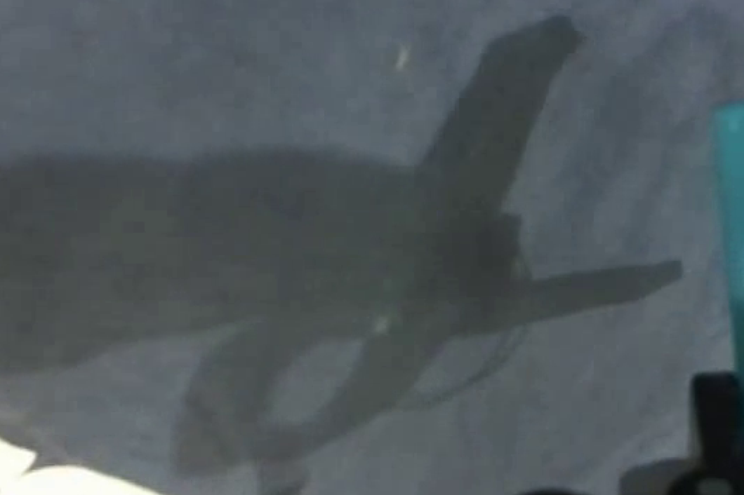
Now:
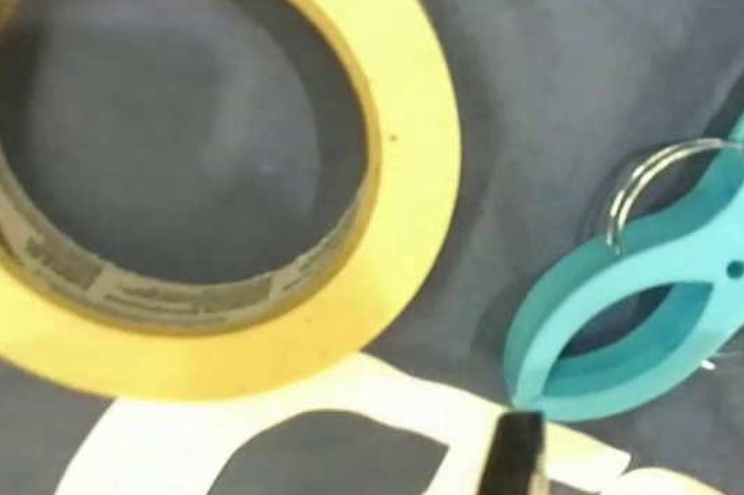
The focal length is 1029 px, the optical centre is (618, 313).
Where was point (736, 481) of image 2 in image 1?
[182, 480]
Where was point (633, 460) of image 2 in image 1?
[39, 459]
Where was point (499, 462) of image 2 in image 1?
on the gripper
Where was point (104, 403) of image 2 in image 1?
out of view
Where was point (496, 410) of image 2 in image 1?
out of view
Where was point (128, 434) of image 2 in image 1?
out of view
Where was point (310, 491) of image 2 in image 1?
out of view
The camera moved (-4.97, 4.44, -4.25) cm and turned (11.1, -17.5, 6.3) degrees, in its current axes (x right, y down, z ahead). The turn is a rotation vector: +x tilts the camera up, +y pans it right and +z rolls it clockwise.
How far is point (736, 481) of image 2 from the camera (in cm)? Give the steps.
Match in image 1: (182, 480)
Lens distortion: small
Corrected for the turn = (182, 480) rotated by (-11.1, 17.5, -6.3) degrees = (537, 704)
Parallax in y = 704 - 481 = 223 px
Pixels from centre = 704 - 313 = 391 px
Depth = (focal length * move down - pixels from centre * move ahead) / parallax = (1029 * 4.44 - 391 * (-4.25)) / 223 = (4568.76 - (-1661.75)) / 223 = 6230.51 / 223 = 27.9 cm
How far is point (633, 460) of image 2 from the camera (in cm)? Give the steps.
Match in image 1: (39, 459)
Lens distortion: small
Corrected for the turn = (39, 459) rotated by (-11.1, 17.5, -6.3) degrees = (412, 687)
Parallax in y = 687 - 460 = 227 px
Pixels from centre = 687 - 313 = 374 px
Depth = (focal length * move down - pixels from centre * move ahead) / parallax = (1029 * 4.44 - 374 * (-4.25)) / 227 = (4568.76 - (-1589.5)) / 227 = 6158.26 / 227 = 27.1 cm
